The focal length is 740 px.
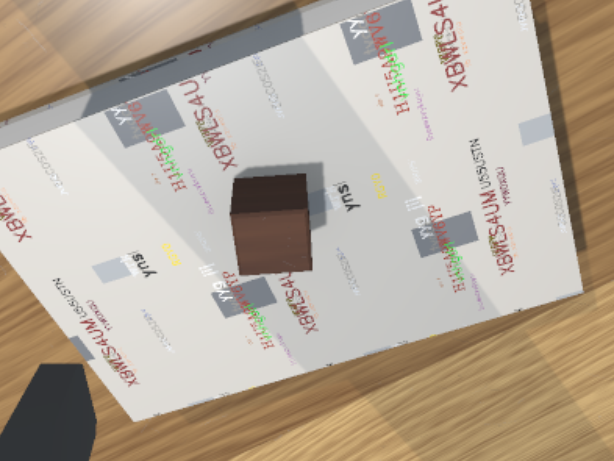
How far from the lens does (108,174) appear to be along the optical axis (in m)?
0.25

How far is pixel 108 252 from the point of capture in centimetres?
26.9

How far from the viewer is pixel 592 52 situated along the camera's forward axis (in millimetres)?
260

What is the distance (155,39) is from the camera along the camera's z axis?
0.25m

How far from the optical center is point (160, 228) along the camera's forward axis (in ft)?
0.86

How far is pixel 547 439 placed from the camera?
0.38 metres

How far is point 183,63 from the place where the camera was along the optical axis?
9.92 inches

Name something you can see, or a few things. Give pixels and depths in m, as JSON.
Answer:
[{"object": "block", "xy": [271, 224], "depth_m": 0.234}, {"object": "book", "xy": [378, 155], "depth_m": 0.249}]

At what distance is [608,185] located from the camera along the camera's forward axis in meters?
0.29
